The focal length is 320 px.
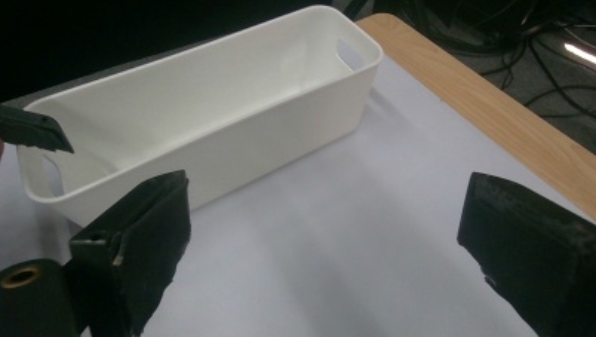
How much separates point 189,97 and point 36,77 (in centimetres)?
109.1

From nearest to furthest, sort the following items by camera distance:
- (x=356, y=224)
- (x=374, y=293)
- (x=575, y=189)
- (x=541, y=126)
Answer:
1. (x=374, y=293)
2. (x=356, y=224)
3. (x=575, y=189)
4. (x=541, y=126)

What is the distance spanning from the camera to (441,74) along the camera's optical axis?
0.43 m

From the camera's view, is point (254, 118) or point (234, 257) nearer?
point (254, 118)

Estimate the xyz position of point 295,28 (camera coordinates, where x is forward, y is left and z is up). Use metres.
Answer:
(0.313, 0.002, 0.136)

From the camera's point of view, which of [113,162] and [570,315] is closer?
[570,315]

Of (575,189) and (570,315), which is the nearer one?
(570,315)

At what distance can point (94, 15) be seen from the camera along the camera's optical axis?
99.1cm

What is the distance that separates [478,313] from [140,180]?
0.27 meters

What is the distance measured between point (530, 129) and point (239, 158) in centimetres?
33.8

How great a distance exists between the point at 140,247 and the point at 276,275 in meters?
0.21

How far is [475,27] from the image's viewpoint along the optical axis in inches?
59.31

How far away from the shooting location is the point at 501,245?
0.247 feet

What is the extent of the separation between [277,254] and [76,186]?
171mm

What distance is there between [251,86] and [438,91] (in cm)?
24.0

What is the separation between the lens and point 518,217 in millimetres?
69

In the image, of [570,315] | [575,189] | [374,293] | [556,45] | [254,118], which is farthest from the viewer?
[556,45]

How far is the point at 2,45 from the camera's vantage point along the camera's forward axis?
36.63 inches

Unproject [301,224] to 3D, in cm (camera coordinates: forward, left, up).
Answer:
(28.6, -0.3, -5.0)

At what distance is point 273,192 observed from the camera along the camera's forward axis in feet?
0.99

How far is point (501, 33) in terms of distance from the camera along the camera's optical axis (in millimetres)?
1440

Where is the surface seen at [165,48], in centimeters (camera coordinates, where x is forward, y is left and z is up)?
(119.3, 49.7, 44.9)

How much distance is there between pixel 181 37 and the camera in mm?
1194
